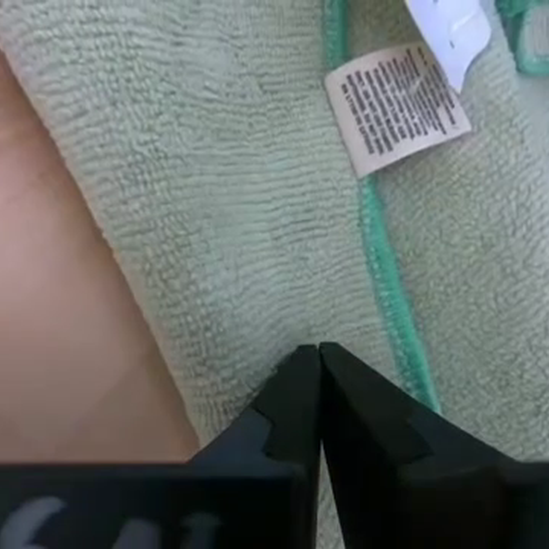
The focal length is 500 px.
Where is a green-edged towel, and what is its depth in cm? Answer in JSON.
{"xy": [484, 266], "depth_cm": 13.2}
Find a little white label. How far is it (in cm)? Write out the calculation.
Position in the image: (398, 113)
Opposite edges: (372, 53), (414, 151)
Apparent span = √((414 - 372)² + (151 - 53)²) = 107 px
Real span ≈ 2.5 cm
Distance from the camera = focal length × real span / apparent span = 500 × 2.5 / 107 = 11.7 cm
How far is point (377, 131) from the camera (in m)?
0.118
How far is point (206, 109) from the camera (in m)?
0.096
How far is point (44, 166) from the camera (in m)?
0.083
